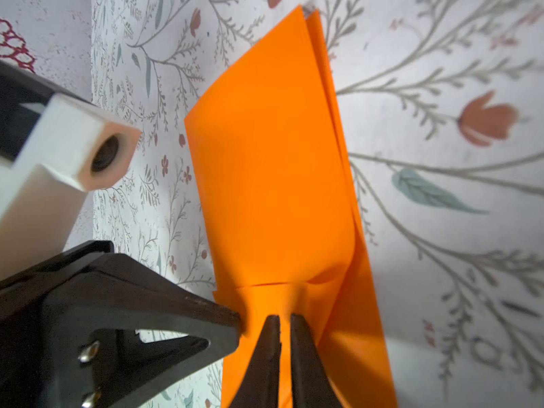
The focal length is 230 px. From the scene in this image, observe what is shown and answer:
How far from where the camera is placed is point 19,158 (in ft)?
0.29

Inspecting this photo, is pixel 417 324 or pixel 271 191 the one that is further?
pixel 271 191

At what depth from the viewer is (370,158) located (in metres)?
0.07

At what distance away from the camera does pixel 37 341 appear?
9.4 cm

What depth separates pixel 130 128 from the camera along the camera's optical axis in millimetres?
115

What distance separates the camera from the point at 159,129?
20.8 cm

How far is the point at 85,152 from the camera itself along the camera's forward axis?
0.10 meters

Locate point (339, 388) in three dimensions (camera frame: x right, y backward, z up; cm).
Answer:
(2.5, -8.5, -6.5)

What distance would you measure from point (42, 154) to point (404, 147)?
0.13 m

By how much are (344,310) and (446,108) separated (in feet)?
0.22

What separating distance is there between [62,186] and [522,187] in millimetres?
157

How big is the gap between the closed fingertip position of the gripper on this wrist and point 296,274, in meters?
0.02

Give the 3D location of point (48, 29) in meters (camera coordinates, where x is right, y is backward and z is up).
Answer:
(-0.429, -0.460, 0.314)

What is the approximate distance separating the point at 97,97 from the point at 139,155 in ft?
0.89

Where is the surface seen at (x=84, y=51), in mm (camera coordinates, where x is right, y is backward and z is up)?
(-391, -496, 300)

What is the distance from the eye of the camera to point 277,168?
0.10 meters

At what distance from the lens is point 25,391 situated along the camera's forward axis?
0.10 metres

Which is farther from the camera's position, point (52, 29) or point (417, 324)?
point (52, 29)

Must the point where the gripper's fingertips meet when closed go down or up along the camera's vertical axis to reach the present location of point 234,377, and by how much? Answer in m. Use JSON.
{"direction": "down", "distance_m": 0.045}

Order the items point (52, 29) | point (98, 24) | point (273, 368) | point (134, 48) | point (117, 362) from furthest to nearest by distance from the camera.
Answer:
point (52, 29) → point (98, 24) → point (134, 48) → point (117, 362) → point (273, 368)

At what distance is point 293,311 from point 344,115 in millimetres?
77

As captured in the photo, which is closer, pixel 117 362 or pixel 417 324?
pixel 417 324

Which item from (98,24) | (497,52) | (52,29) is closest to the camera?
(497,52)

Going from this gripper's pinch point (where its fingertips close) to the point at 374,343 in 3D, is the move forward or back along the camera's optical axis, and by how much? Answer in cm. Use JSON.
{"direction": "back", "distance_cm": 2.1}

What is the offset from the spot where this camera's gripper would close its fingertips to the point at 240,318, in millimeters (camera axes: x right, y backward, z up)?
(-22, -33, -11)

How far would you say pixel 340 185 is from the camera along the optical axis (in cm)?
8.0
